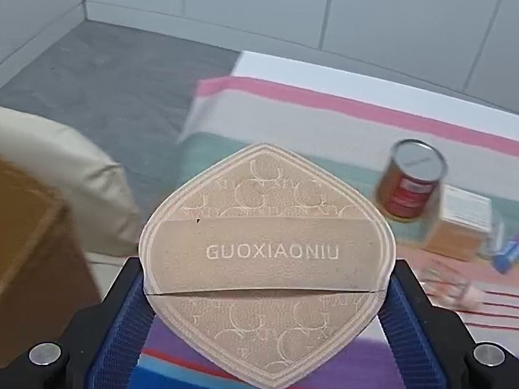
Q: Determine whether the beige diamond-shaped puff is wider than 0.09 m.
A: No
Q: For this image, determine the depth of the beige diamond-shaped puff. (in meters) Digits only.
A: 0.112
